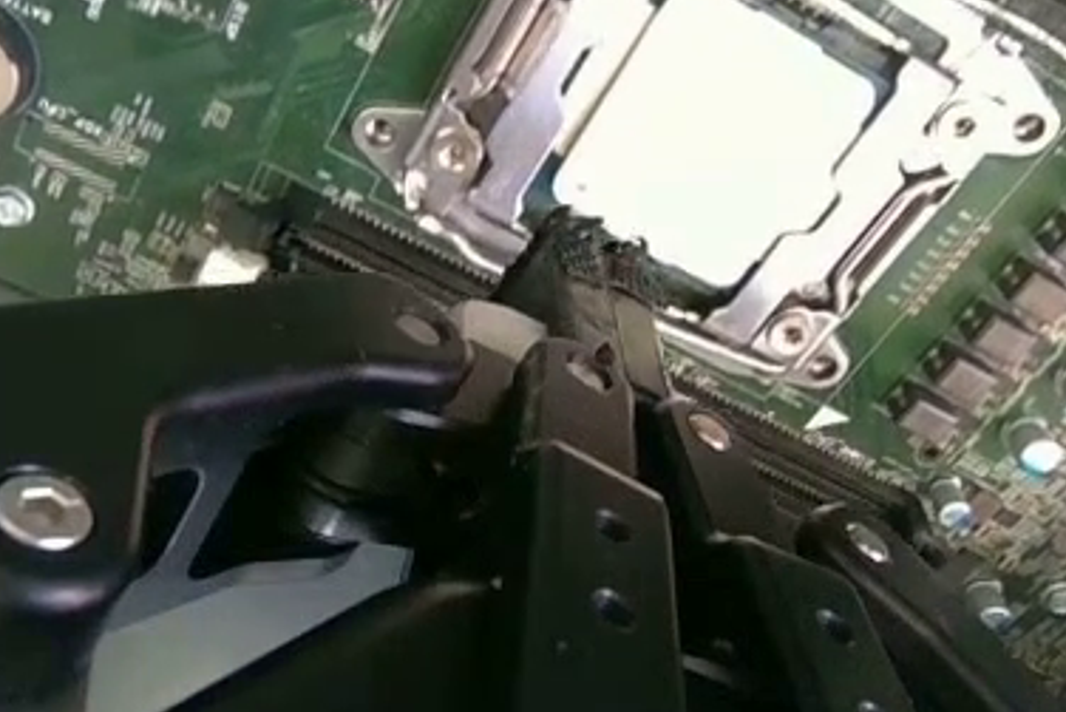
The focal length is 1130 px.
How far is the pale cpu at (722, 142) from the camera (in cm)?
19.8
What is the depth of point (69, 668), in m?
0.070
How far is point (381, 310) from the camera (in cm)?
11.0
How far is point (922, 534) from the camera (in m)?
0.221
